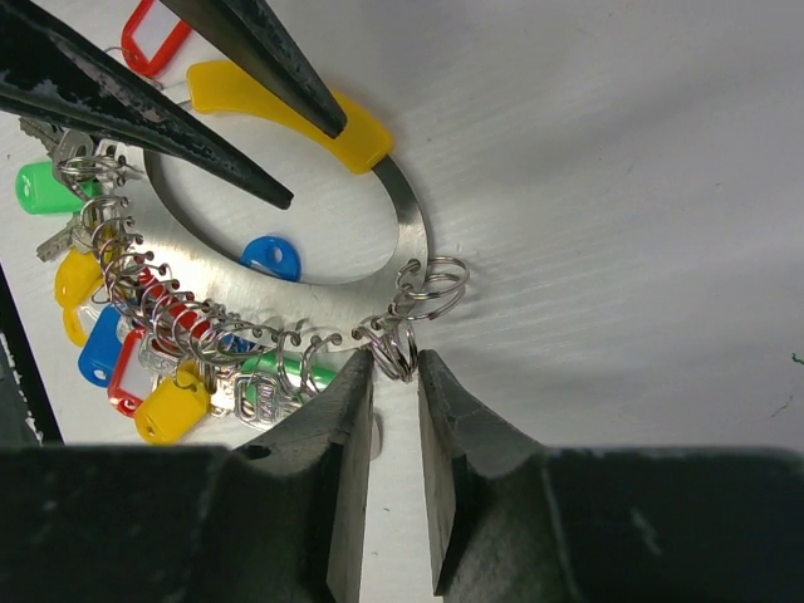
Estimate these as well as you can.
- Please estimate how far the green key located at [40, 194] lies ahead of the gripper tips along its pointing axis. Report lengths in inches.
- 3.5 inches.
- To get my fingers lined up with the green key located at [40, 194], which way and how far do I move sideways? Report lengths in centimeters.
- That's 15.5 centimeters to the left.
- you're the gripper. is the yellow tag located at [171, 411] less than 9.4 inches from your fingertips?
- Yes.
